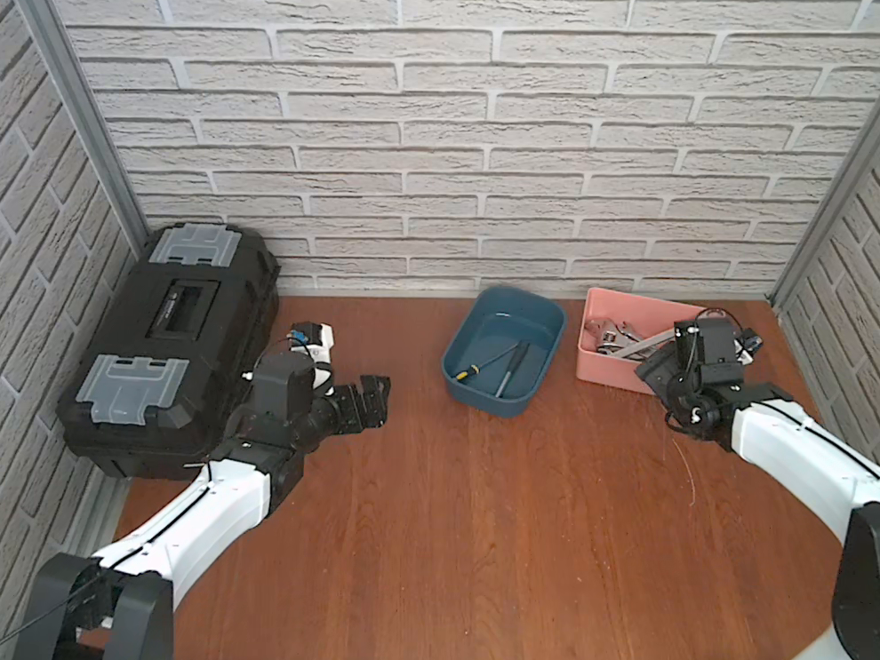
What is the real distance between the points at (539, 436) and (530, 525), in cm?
15.5
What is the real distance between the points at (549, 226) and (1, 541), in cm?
94.6
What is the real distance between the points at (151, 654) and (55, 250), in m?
0.69
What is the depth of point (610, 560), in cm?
91.0
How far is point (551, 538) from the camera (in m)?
0.93
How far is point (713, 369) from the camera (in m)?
0.72
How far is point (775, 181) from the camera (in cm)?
107.7
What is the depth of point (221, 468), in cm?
61.3
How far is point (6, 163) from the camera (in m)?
0.81
